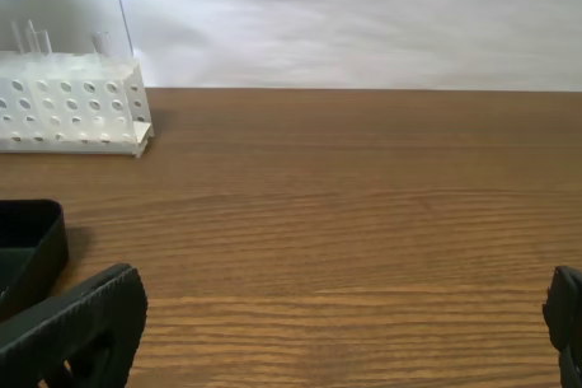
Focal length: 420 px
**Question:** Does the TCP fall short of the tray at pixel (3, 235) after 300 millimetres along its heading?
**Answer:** Nope

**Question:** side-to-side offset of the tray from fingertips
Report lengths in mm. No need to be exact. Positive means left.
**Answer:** +274

